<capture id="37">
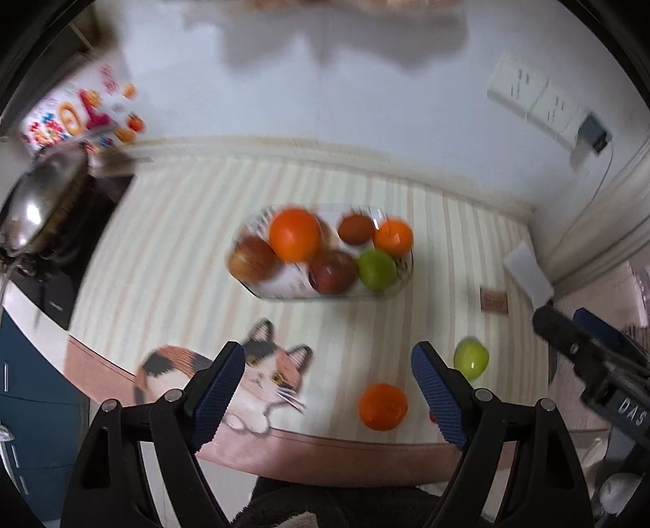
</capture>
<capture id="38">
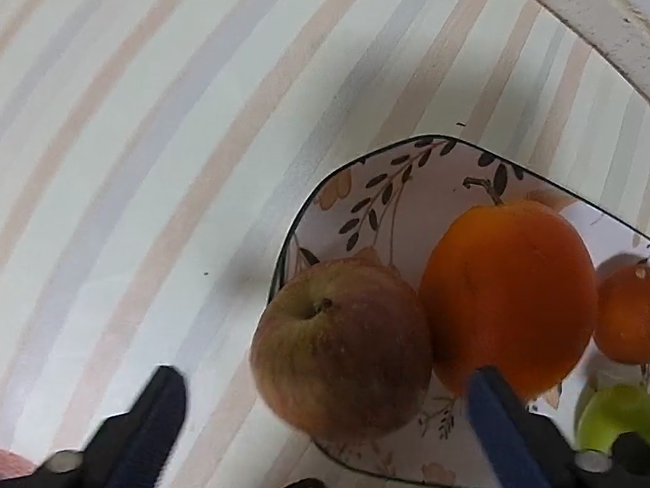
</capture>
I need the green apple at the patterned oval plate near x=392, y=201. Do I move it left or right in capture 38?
left
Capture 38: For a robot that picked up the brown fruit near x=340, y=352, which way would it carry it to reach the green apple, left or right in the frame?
right
